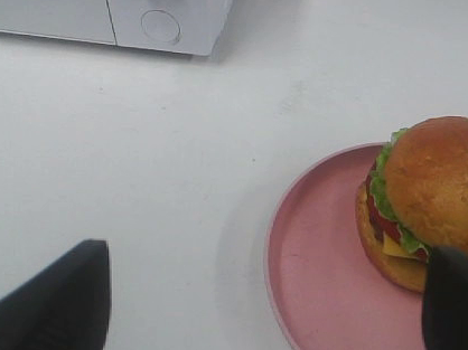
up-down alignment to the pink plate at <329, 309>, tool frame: 16.4 cm down.
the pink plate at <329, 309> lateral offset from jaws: 4.1 cm right.
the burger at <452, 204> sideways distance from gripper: 10.3 cm right.
